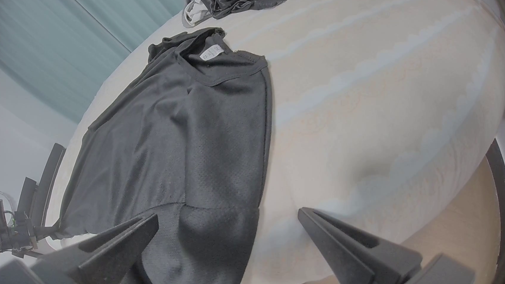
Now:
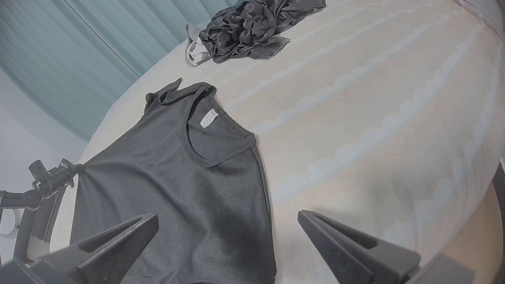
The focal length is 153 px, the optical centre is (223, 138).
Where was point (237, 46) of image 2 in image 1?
[239, 1]
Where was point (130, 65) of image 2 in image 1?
[121, 41]
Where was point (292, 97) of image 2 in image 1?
[301, 31]
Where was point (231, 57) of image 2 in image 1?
[231, 12]
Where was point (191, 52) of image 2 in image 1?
[189, 12]
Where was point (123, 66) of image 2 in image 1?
[114, 42]
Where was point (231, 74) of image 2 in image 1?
[234, 23]
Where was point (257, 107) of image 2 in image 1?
[265, 41]
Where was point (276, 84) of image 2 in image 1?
[283, 24]
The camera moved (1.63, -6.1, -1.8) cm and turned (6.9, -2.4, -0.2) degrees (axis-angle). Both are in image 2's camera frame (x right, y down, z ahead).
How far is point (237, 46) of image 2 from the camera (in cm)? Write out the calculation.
In image 1: (239, 1)
Lens distortion: too large to triangulate
Depth ≈ 33.0 cm
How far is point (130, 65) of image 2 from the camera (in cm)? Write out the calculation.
In image 1: (121, 41)
Lens distortion: too large to triangulate
Depth ≈ 144.8 cm
